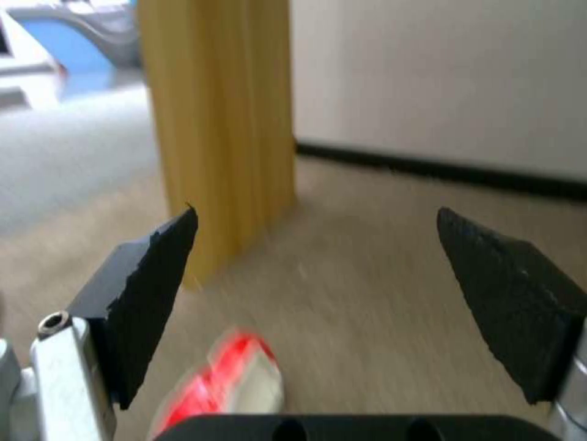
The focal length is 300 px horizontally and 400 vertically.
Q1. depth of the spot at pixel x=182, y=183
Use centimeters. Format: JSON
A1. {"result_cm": 52.2}

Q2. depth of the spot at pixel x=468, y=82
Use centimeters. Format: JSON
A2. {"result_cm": 72.2}

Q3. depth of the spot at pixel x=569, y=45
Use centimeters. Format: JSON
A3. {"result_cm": 61.4}

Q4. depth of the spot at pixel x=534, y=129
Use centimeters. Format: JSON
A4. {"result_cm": 68.3}

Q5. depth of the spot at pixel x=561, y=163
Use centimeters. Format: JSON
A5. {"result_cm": 67.6}

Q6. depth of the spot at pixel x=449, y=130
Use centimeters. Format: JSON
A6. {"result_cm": 77.5}

